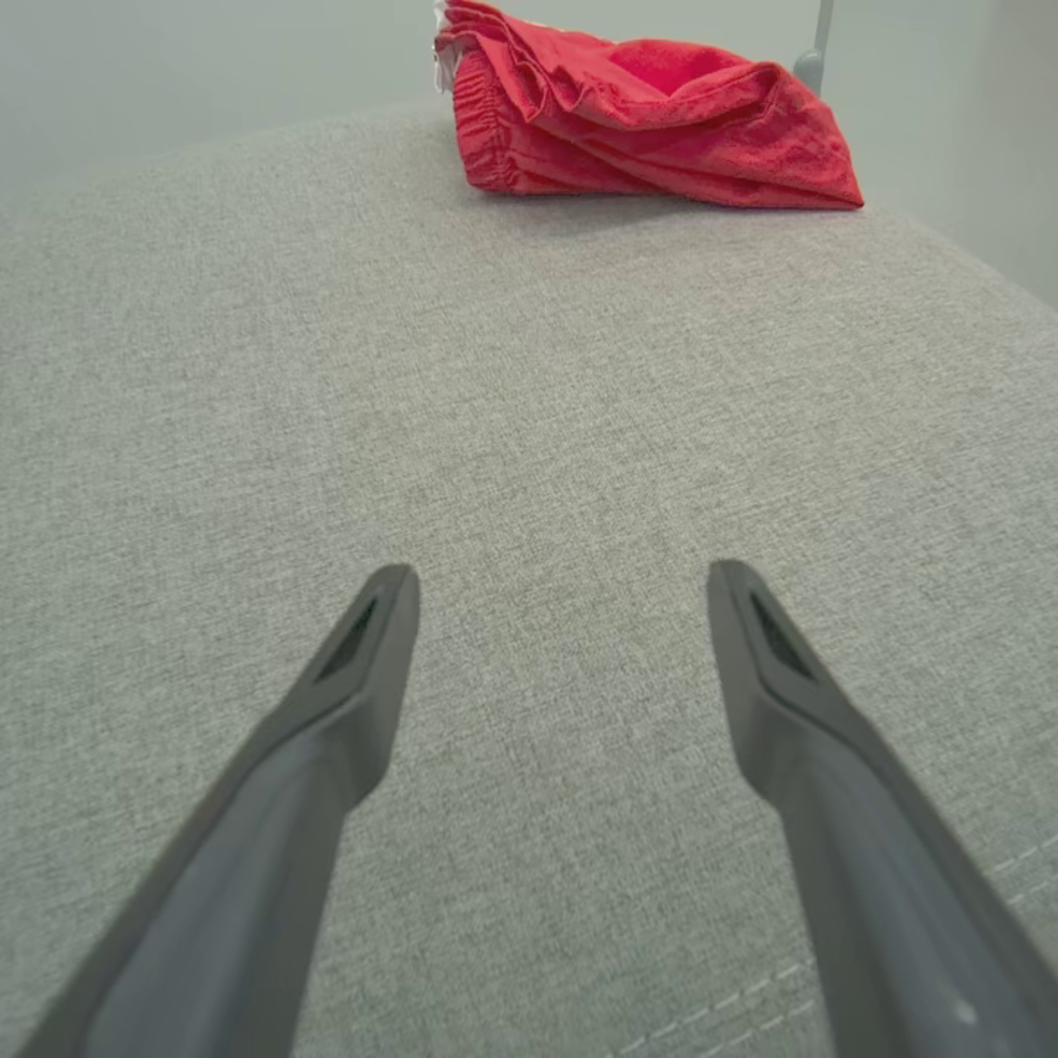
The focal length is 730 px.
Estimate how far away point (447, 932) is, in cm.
13.8
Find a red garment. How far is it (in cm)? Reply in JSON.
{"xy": [589, 115], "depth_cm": 25.0}
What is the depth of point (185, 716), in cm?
16.1
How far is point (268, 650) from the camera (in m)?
0.170
